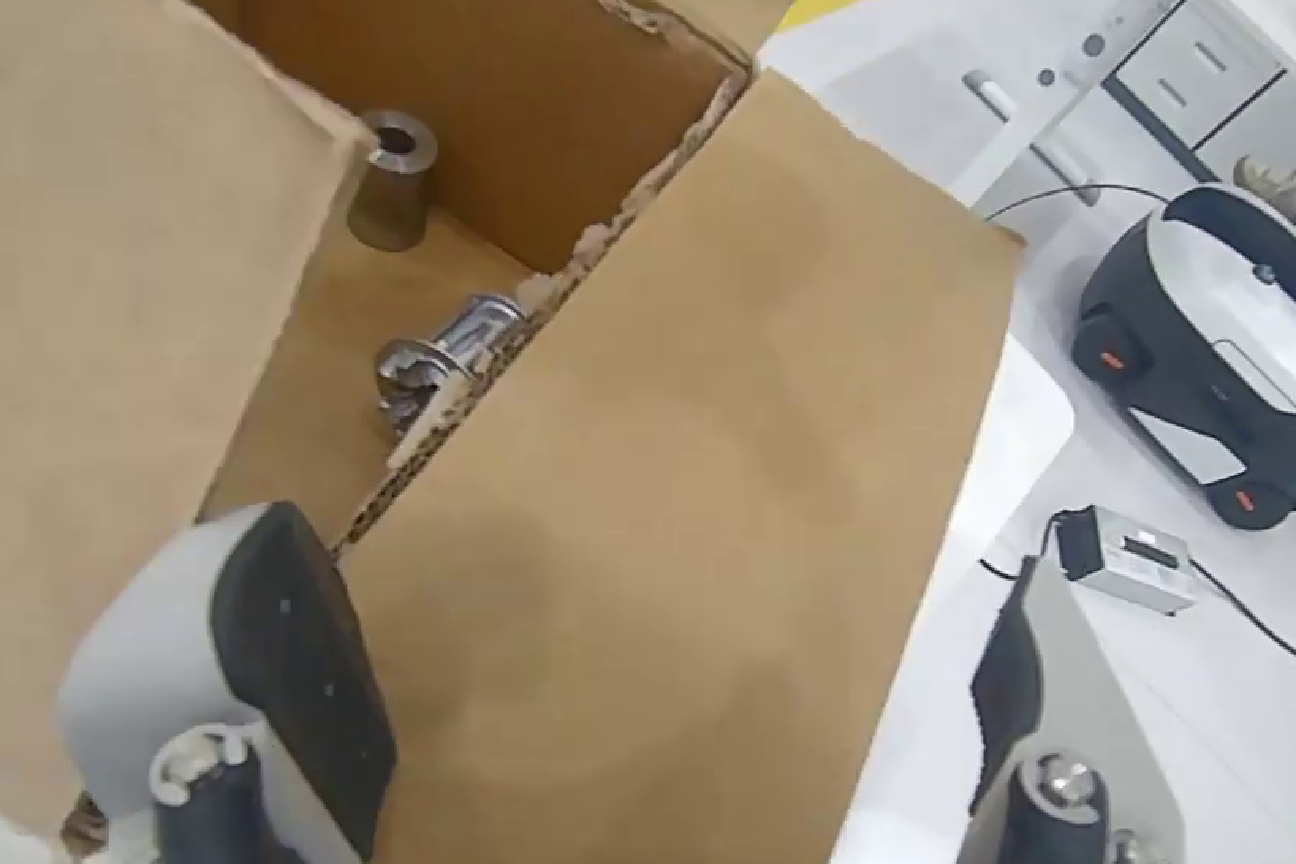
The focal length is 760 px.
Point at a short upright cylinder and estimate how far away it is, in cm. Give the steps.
Pixel: (397, 174)
Endpoints: (380, 251), (406, 114)
Span in the image = √((406 − 380)² + (251 − 114)²) = 139 px
True span ≈ 6.2 cm
Depth = focal length × true span / span in the image = 760 × 6.2 / 139 = 33.9 cm
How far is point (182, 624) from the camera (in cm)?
8.3
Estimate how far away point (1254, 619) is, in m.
1.541
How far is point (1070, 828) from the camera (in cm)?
7.9
